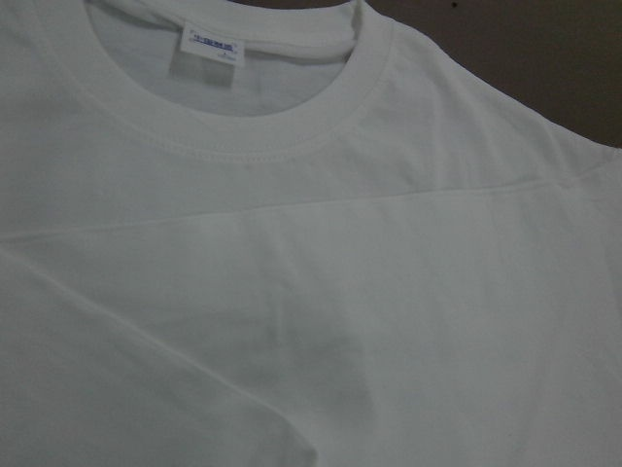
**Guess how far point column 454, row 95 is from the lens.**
Its depth is about 10.9in.

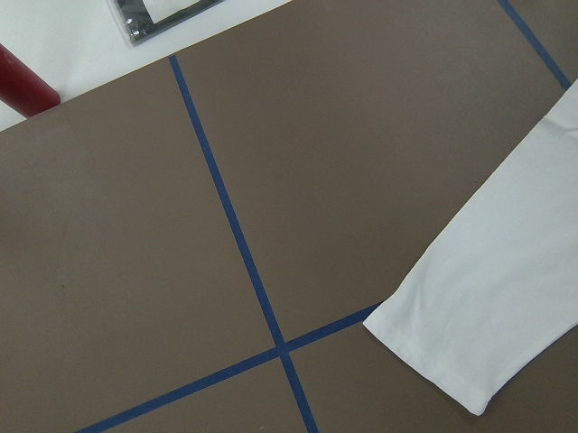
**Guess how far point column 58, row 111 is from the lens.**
Its depth is about 21.8in.

